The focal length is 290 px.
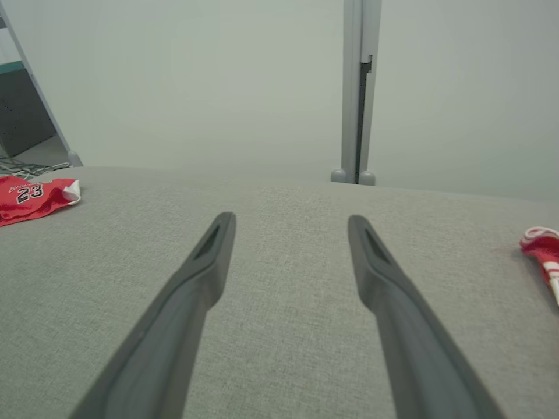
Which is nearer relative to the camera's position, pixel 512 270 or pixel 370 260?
pixel 370 260

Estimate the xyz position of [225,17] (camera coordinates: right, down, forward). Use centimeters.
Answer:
(-11.6, -41.1, 60.3)

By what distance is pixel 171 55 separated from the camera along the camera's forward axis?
0.697m

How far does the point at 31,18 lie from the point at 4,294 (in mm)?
892

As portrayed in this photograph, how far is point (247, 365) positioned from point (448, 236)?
236mm

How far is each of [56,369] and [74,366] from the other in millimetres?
15

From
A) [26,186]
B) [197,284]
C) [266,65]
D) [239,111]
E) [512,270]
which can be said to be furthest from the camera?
[239,111]

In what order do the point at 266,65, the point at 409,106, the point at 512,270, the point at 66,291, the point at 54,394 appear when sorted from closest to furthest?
the point at 54,394, the point at 512,270, the point at 66,291, the point at 409,106, the point at 266,65

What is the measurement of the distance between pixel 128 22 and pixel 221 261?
0.838 metres

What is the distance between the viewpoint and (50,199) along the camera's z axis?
0.429 m

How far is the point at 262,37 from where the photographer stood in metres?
0.599

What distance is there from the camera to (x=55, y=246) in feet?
1.151

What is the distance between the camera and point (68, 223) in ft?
1.285

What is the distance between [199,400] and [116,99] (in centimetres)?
88.8

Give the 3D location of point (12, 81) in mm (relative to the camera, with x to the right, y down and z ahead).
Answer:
(-1638, -787, 1733)

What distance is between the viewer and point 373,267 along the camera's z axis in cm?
8.2

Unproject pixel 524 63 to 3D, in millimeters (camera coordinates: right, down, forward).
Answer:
(428, -257, 462)

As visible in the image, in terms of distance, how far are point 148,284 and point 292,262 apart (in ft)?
0.459

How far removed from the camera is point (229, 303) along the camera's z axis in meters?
0.250

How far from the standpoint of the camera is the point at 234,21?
60.0cm

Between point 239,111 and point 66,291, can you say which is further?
point 239,111

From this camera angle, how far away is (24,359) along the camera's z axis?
0.763 feet

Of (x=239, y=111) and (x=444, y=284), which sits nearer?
(x=444, y=284)
